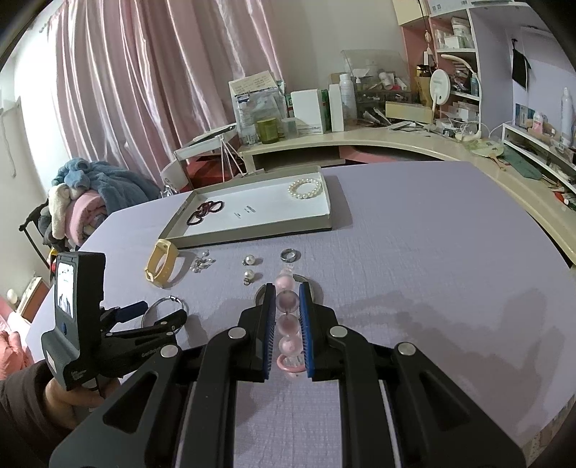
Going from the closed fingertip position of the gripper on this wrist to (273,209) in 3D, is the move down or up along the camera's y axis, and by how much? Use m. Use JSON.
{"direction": "up", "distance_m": 0.080}

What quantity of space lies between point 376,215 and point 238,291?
230mm

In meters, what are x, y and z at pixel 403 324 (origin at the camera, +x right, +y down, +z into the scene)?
(0.114, 0.089, 0.184)

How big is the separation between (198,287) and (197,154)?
64.6 centimetres

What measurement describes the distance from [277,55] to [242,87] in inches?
10.00

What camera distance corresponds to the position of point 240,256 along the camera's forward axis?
313mm

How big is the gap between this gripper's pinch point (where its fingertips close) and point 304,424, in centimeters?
11.9

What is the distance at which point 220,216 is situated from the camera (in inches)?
16.35

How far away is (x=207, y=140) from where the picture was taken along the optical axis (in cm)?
78.6

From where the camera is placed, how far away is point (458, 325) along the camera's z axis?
161mm

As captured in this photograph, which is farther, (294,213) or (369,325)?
(294,213)

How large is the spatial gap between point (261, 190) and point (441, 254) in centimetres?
36.0

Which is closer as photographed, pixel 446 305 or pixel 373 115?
pixel 446 305

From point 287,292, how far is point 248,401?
127mm

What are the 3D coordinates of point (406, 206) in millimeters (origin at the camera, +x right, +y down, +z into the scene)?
(196, -45, 328)

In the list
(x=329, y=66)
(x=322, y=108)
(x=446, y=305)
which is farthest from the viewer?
(x=329, y=66)

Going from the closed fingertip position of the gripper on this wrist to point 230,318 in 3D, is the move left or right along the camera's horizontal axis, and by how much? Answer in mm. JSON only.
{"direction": "left", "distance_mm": 65}

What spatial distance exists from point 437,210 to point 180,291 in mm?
414

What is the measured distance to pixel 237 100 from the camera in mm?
803

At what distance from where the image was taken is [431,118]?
0.719m

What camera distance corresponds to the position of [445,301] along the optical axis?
0.612ft

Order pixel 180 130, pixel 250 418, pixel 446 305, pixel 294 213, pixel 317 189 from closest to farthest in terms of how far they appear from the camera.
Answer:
1. pixel 250 418
2. pixel 446 305
3. pixel 294 213
4. pixel 317 189
5. pixel 180 130

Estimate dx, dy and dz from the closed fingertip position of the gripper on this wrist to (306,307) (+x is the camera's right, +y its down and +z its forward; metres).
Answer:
(0.007, -0.005, -0.038)

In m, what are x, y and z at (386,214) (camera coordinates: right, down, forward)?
(0.154, -0.031, 0.323)

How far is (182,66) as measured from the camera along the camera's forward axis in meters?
0.835

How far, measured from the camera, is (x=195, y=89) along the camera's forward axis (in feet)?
2.926

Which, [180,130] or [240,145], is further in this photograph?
[180,130]
